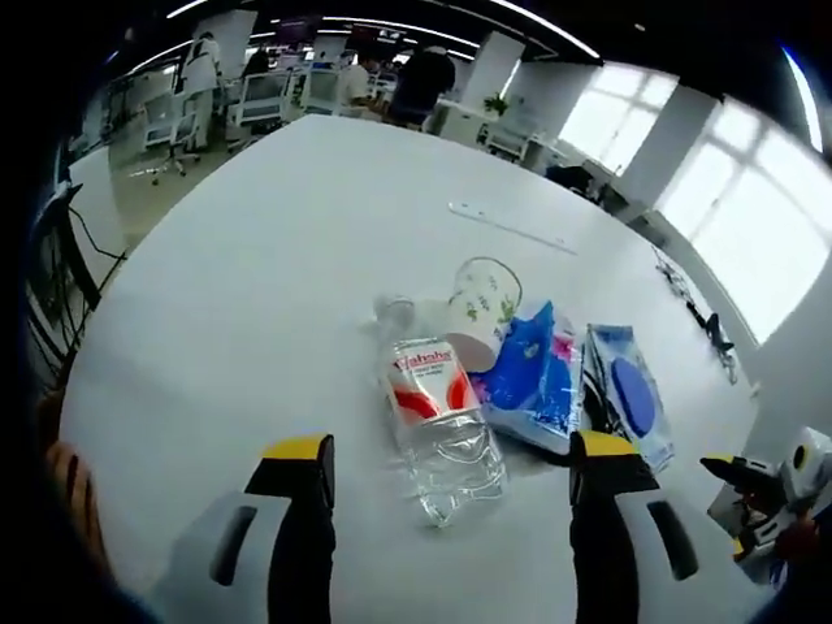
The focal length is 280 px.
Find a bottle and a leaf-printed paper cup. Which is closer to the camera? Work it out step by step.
Bottle: pixel (446, 441), depth ≈ 14.7 cm
Leaf-printed paper cup: pixel (486, 298), depth ≈ 21.6 cm
Comparison: 14.7 < 21.6
Closer: bottle
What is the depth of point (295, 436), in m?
0.156
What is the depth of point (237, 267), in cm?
21.8
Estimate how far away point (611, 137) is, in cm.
250.4
